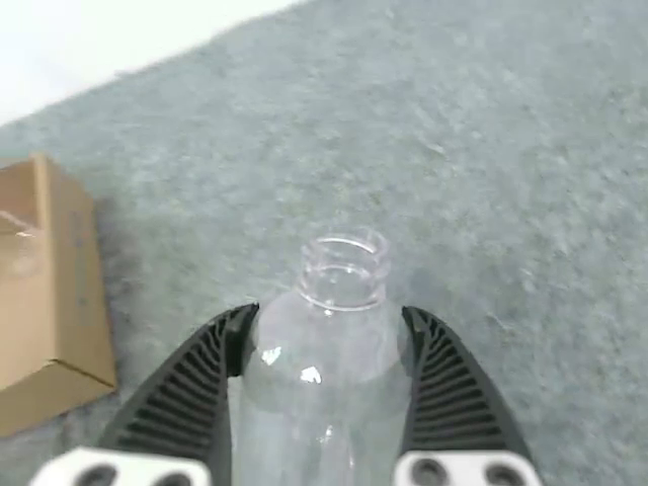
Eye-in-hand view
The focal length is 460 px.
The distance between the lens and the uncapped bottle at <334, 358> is 11.4 cm.
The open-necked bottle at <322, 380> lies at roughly 11.2 cm from the camera.
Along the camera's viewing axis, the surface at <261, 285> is 26.9 cm out.
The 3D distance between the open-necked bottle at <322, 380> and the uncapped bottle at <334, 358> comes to 0.6 cm.
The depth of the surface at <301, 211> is 29.0 cm.
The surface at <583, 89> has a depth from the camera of 29.1 cm.
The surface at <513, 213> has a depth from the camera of 25.7 cm.
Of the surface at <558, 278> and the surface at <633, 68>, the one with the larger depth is the surface at <633, 68>.
